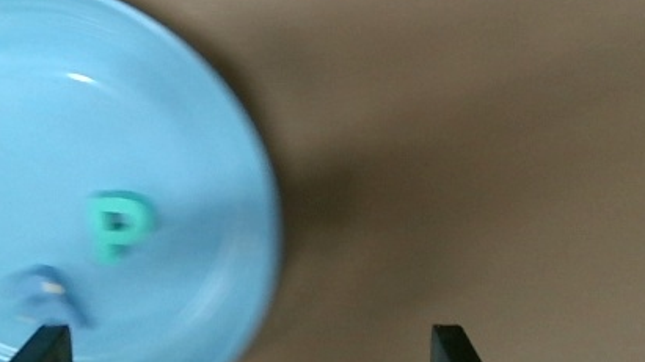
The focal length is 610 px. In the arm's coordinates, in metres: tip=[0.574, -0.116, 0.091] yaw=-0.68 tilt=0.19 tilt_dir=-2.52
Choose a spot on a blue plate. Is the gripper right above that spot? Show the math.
Blue plate: at (16, 157)
Going straight down, the gripper lands at: (275, 216)
Gap right in the image ≈ -0.110 m
Gap up in the image ≈ 0.018 m
Image right, in the arm's axes = (cos(yaw), sin(yaw)) = (cos(-0.68), sin(-0.68)) = (0.778, -0.629)
Image up, in the arm's axes = (-sin(yaw), cos(yaw)) = (0.629, 0.778)
Move = gap right × image right + gap up × image up = -0.110 × (0.778, -0.629) + 0.018 × (0.629, 0.778) = (-0.074, 0.083) m
New position = tip + move = (0.574, -0.116) + (-0.074, 0.083) = (0.500, -0.033) m
Distance to move = √((-0.074)² + 0.083²) = 0.111 m
Lined up (within 0.02 m)? 0.111 ≥ 0.02, so no
